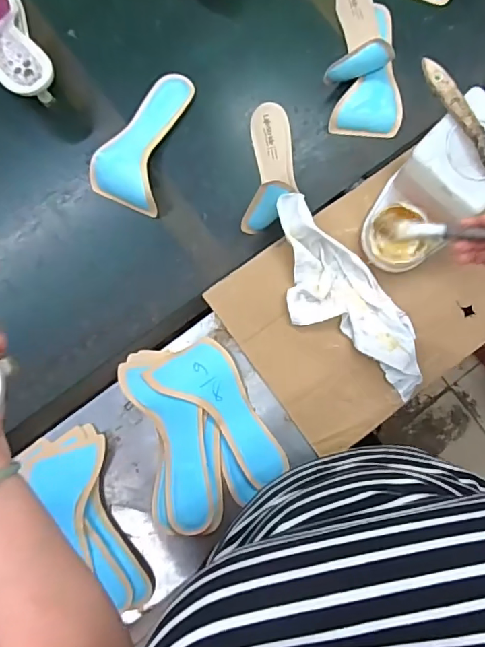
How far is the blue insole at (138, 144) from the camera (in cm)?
61.5
